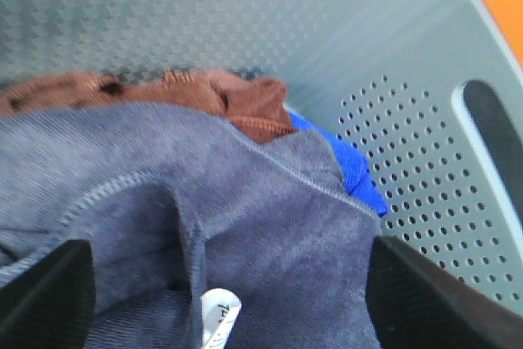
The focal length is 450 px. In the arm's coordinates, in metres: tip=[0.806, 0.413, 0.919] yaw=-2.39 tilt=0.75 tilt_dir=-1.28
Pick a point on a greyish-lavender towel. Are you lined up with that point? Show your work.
Greyish-lavender towel: at (169, 228)
Going straight down, the gripper lands at: (134, 277)
Offset right in the picture: about 0.013 m
Offset up in the picture: about 0.024 m
Picture right, in the arm's axes = (cos(yaw), sin(yaw)) = (cos(-2.39), sin(-2.39)) = (-0.731, -0.683)
Picture up, in the arm's axes = (-sin(yaw), cos(yaw)) = (0.683, -0.731)
Move = offset right * picture right + offset up * picture up = 0.013 * (-0.731, -0.683) + 0.024 * (0.683, -0.731) = (0.007, -0.026) m
New position = tip + move = (0.806, 0.413) + (0.007, -0.026) = (0.813, 0.387) m
Distance to move = sqrt(0.007^2 + (-0.026)^2) = 0.027 m
Lined up (within 0.02 m)? 0.027 >= 0.02, so no
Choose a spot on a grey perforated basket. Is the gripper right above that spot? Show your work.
Grey perforated basket: at (414, 182)
Going straight down, the gripper lands at: (134, 277)
Offset right in the picture: about 0.175 m
Offset up in the picture: about 0.063 m
Picture right, in the arm's axes = (cos(yaw), sin(yaw)) = (cos(-2.39), sin(-2.39)) = (-0.731, -0.683)
Picture up, in the arm's axes = (-sin(yaw), cos(yaw)) = (0.683, -0.731)
Move = offset right * picture right + offset up * picture up = 0.175 * (-0.731, -0.683) + 0.063 * (0.683, -0.731) = (-0.085, -0.166) m
New position = tip + move = (0.806, 0.413) + (-0.085, -0.166) = (0.721, 0.247) m
Distance to move = sqrt((-0.085)^2 + (-0.166)^2) = 0.186 m
Lined up (within 0.02 m)? 0.186 >= 0.02, so no
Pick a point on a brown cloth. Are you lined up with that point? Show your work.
Brown cloth: at (206, 94)
Going straight down, the gripper lands at: (134, 277)
Offset right in the picture: about 0.033 m
Offset up in the picture: about 0.104 m
Picture right, in the arm's axes = (cos(yaw), sin(yaw)) = (cos(-2.39), sin(-2.39)) = (-0.731, -0.683)
Picture up, in the arm's axes = (-sin(yaw), cos(yaw)) = (0.683, -0.731)
Move = offset right * picture right + offset up * picture up = 0.033 * (-0.731, -0.683) + 0.104 * (0.683, -0.731) = (0.047, -0.099) m
New position = tip + move = (0.806, 0.413) + (0.047, -0.099) = (0.853, 0.314) m
Distance to move = sqrt(0.047^2 + (-0.099)^2) = 0.110 m
Lined up (within 0.02 m)? 0.110 >= 0.02, so no
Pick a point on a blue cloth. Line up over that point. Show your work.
Blue cloth: at (355, 173)
Going straight down, the gripper lands at: (134, 277)
Offset right in the picture: about 0.156 m
Offset up in the picture: about 0.075 m
Picture right, in the arm's axes = (cos(yaw), sin(yaw)) = (cos(-2.39), sin(-2.39)) = (-0.731, -0.683)
Picture up, in the arm's axes = (-sin(yaw), cos(yaw)) = (0.683, -0.731)
Move = offset right * picture right + offset up * picture up = 0.156 * (-0.731, -0.683) + 0.075 * (0.683, -0.731) = (-0.063, -0.161) m
New position = tip + move = (0.806, 0.413) + (-0.063, -0.161) = (0.743, 0.252) m
Distance to move = sqrt((-0.063)^2 + (-0.161)^2) = 0.173 m
Lined up to begin with (within 0.02 m)? 0.173 >= 0.02, so no
